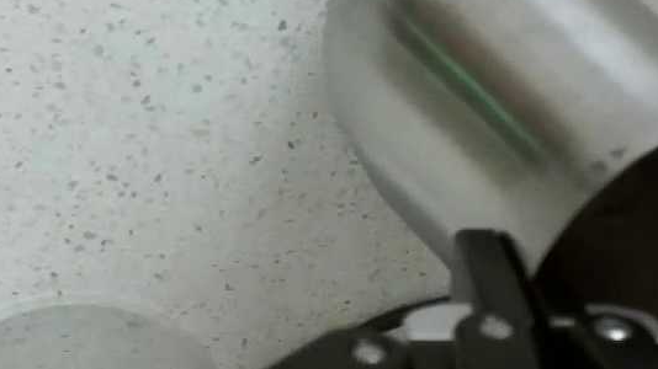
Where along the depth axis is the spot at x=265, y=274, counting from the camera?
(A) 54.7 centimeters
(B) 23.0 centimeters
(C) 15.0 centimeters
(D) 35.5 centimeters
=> (D) 35.5 centimeters
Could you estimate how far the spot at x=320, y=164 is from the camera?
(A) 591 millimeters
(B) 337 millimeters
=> (B) 337 millimeters
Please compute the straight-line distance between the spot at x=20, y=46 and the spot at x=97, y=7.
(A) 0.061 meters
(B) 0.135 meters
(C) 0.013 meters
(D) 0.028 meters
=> (D) 0.028 meters
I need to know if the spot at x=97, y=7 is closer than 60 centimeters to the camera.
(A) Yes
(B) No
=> (A) Yes
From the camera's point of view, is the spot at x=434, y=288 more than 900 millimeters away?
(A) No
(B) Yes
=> (A) No
